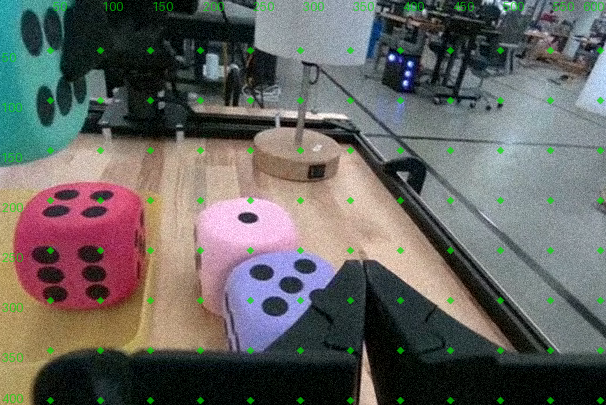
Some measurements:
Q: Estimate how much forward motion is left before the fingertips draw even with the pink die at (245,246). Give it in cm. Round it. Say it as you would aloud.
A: Sixteen centimetres.
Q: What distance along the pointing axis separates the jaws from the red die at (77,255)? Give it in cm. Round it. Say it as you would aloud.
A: Fifteen centimetres.
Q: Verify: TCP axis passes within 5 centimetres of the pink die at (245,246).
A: Nope.
